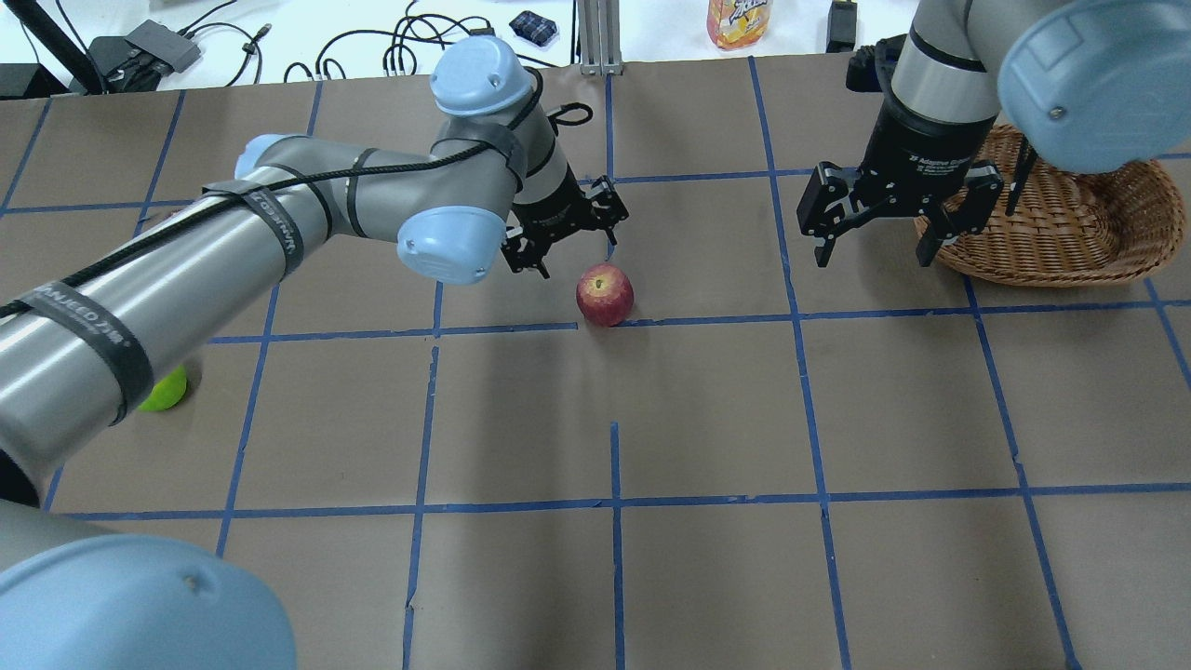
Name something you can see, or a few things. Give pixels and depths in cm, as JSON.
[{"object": "red yellow apple", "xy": [605, 291], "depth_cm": 84.0}, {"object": "black power adapter", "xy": [842, 16], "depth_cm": 117.1}, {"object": "dark checkered pouch", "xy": [538, 30], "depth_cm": 121.0}, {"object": "aluminium frame post", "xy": [599, 20], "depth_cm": 97.4}, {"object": "grey box device", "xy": [177, 51], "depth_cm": 122.9}, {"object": "orange juice bottle", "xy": [731, 24], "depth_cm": 114.5}]
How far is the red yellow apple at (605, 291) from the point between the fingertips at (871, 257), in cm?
34.4
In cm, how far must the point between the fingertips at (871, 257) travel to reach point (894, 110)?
16.2
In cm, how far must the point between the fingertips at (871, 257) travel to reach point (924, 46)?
21.9
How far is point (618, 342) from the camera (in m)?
0.870
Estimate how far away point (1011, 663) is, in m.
0.696
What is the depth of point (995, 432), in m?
0.799
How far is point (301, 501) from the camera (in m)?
0.805
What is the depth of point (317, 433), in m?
0.841
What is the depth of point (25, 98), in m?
1.141
